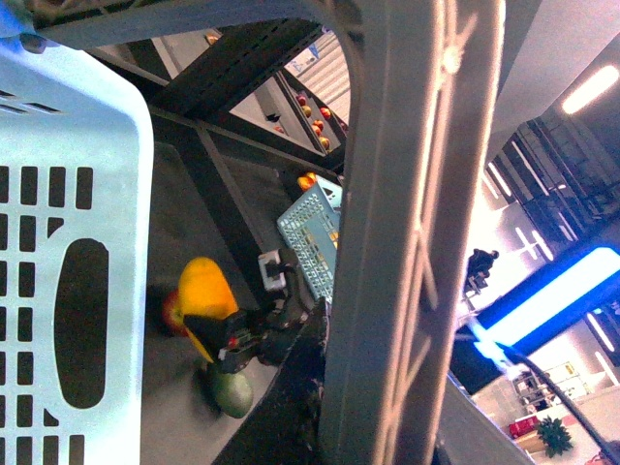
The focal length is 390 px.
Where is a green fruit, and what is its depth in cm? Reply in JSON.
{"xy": [232, 391], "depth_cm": 54.5}
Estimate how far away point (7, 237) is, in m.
0.228
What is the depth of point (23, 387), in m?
0.227
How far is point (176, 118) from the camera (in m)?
0.797
